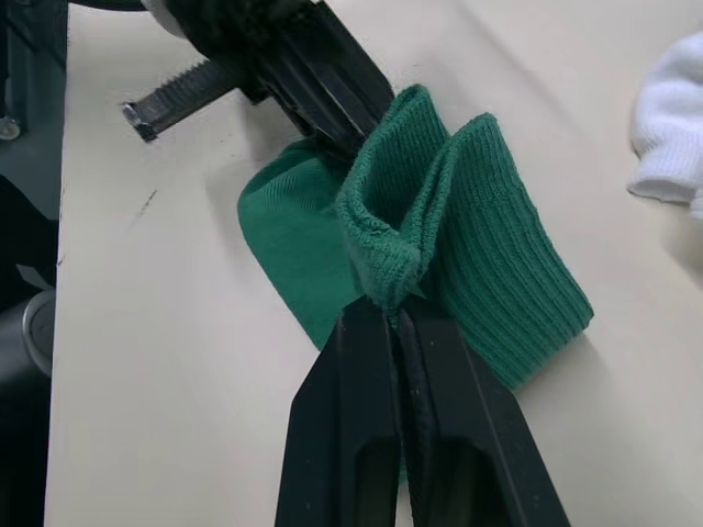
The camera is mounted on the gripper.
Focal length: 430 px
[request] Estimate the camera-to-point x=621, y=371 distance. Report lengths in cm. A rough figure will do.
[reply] 13 cm.
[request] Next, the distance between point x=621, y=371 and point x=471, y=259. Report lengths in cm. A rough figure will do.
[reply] 7 cm.
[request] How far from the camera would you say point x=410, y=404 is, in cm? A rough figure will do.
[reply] 7 cm.
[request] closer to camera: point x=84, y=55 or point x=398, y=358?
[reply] Point x=398, y=358.
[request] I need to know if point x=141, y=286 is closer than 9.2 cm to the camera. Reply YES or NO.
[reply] NO.
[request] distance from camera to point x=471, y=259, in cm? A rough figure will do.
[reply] 11 cm.
